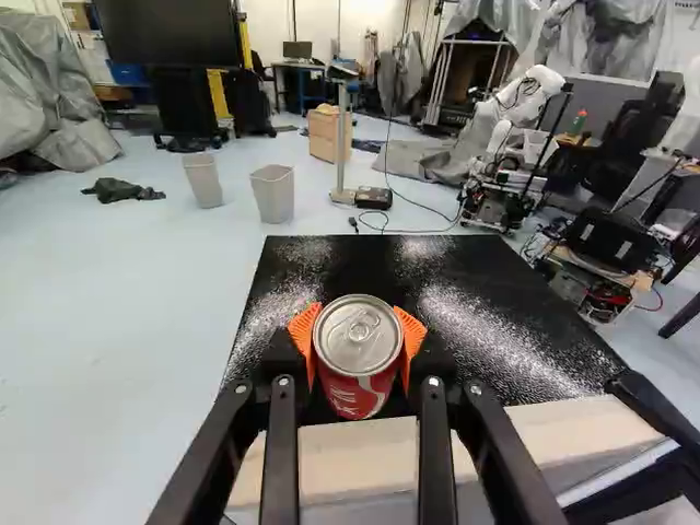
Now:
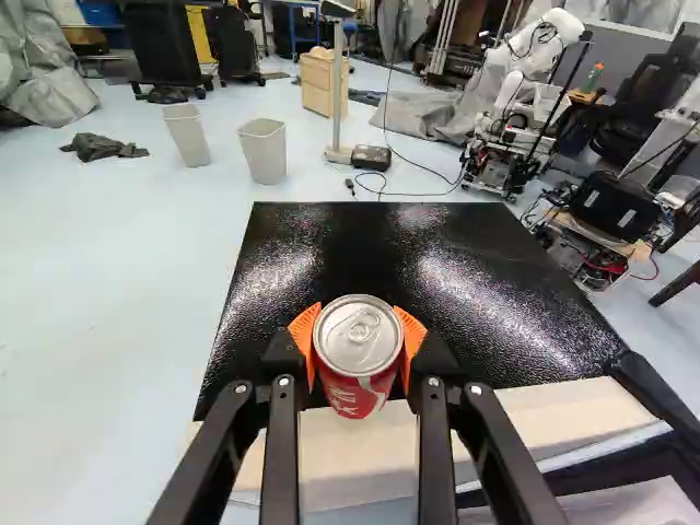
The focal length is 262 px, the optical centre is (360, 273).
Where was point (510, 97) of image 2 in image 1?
[500, 143]
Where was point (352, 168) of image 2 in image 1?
[356, 208]
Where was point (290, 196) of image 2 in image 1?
[298, 231]
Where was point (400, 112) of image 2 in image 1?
[400, 157]
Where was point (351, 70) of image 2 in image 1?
[354, 123]
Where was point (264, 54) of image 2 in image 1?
[275, 110]
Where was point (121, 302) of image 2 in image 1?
[128, 336]
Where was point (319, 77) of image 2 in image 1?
[325, 129]
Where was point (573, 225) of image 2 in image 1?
[572, 258]
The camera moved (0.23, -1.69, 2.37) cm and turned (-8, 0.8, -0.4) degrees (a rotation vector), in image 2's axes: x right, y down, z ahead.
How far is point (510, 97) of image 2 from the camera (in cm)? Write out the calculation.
Same point in image 1: (500, 143)
Lens distortion: small
Without the rotation = (500, 143) rotated by (8, -0.8, 0.4) degrees = (508, 96)
Shift in x = 508 − 510 = -2 px, too small to triangulate
Estimated depth ≈ 183.8 cm
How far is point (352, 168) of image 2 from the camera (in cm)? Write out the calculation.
Same point in image 1: (356, 208)
Lens distortion: small
Without the rotation = (356, 208) rotated by (8, -0.8, 0.4) degrees = (353, 167)
Shift in x = 353 − 352 = 1 px, too small to triangulate
Estimated depth ≈ 235.4 cm
